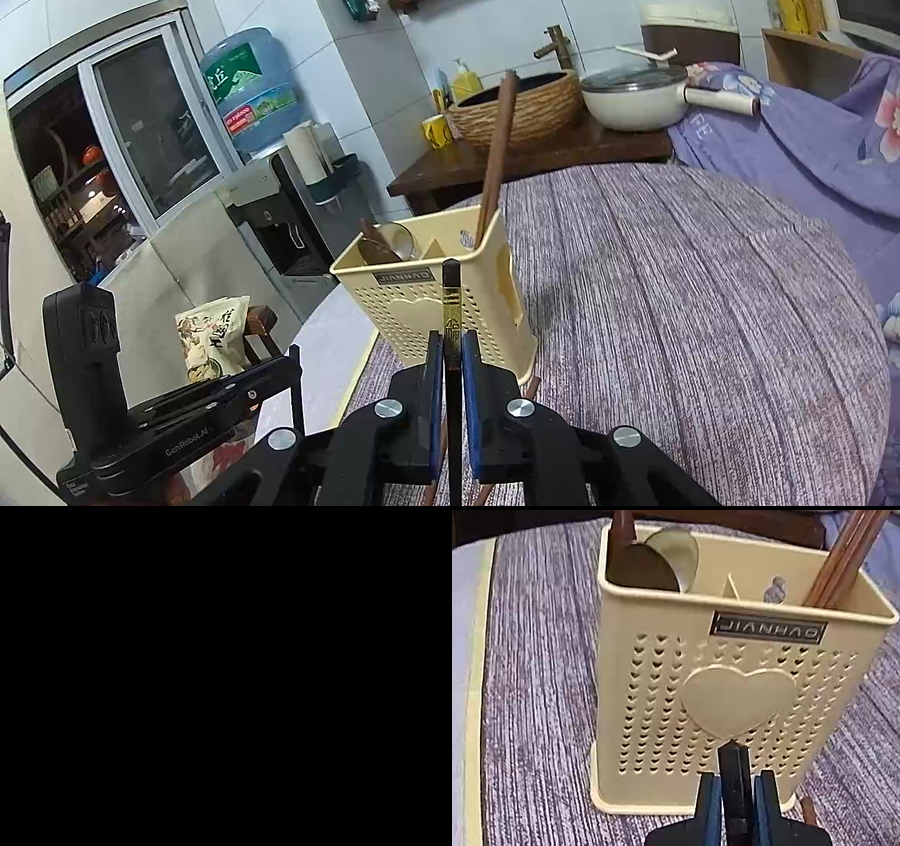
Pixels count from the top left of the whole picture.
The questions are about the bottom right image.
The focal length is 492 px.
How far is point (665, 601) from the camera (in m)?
0.20
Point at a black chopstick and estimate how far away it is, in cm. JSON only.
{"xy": [739, 769], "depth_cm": 12.1}
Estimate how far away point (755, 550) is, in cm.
26.6
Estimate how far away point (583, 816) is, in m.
0.27
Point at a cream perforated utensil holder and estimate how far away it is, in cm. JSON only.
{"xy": [734, 681], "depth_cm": 23.0}
